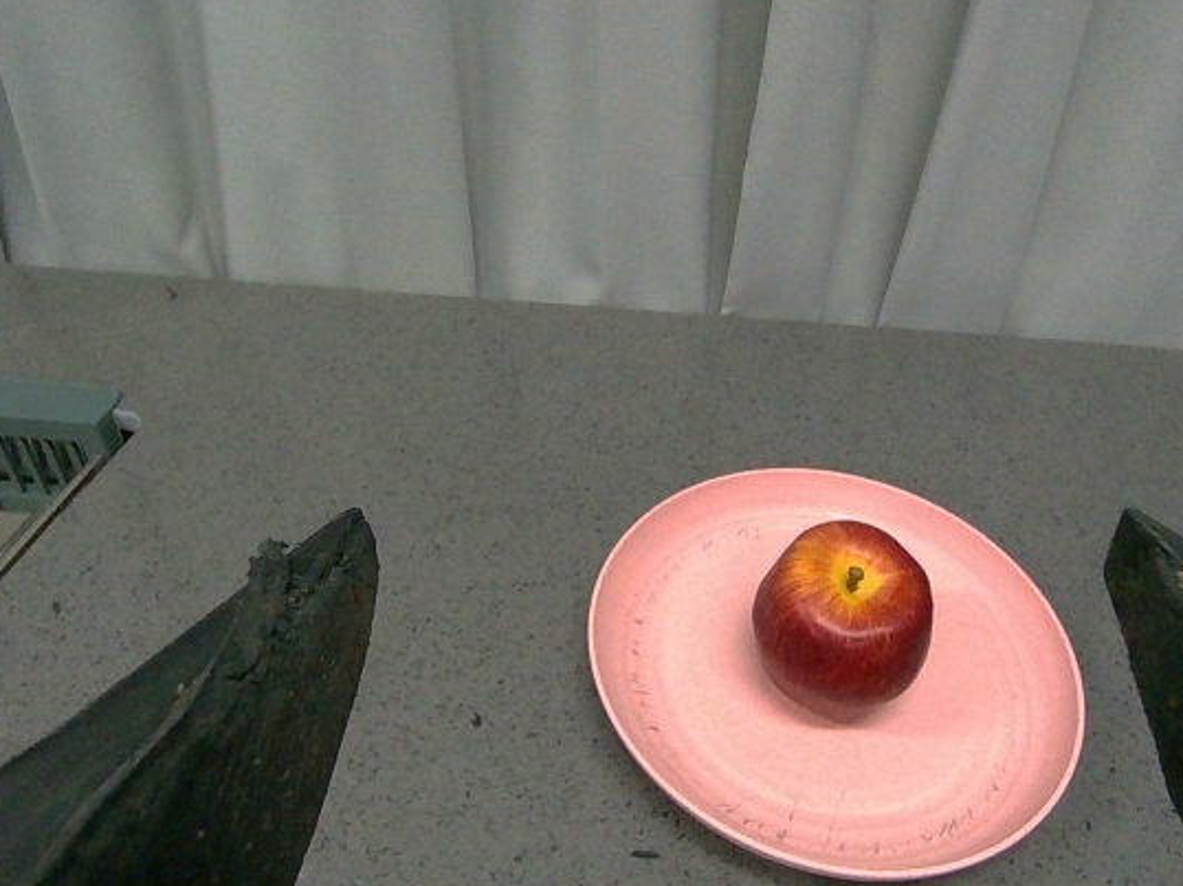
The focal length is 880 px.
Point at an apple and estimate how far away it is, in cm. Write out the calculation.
Pixel: (841, 616)
Opposite edges: (788, 696), (901, 544)
Size in the image = √((901 − 788)² + (696 − 544)²) = 189 px
Real size ≈ 8.3 cm
Distance from the camera = focal length × real size ÷ size in the image = 880 × 8.3 ÷ 189 = 38.6 cm
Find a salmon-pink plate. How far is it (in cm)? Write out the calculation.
Pixel: (924, 788)
Opposite edges: (607, 559), (1064, 788)
Size in the image = √((1064 − 607)² + (788 − 559)²) = 511 px
Real size ≈ 22.3 cm
Distance from the camera = focal length × real size ÷ size in the image = 880 × 22.3 ÷ 511 = 38.4 cm
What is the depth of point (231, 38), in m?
0.628
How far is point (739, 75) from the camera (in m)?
0.635
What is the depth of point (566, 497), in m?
0.527
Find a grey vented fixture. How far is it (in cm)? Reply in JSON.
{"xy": [29, 440], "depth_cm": 58.0}
